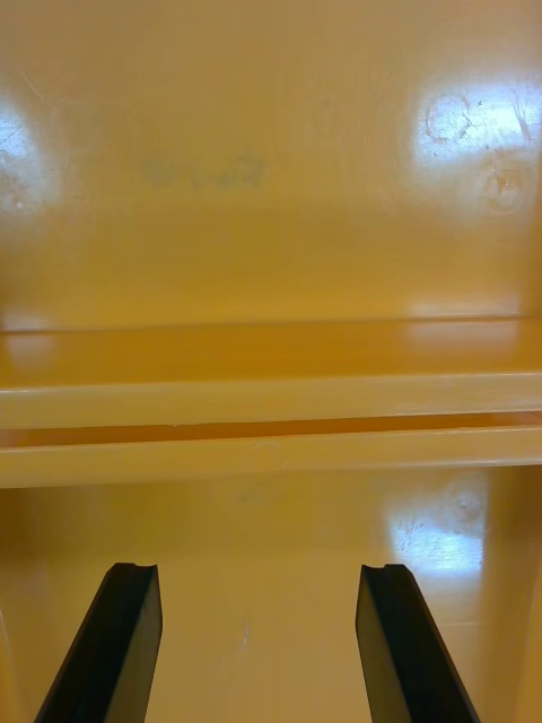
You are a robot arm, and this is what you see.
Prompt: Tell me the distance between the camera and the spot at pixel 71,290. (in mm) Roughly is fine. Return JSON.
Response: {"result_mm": 198}

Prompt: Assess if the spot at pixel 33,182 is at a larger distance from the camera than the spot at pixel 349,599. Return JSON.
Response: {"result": false}

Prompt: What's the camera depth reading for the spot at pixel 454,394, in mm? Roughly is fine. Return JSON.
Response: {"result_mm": 149}

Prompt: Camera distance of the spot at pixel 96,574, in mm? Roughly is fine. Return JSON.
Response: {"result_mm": 241}

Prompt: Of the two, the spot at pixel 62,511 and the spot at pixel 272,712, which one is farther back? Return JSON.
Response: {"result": "spot at pixel 272,712"}

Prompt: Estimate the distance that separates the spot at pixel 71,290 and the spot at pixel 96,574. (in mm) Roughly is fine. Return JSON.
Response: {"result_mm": 154}

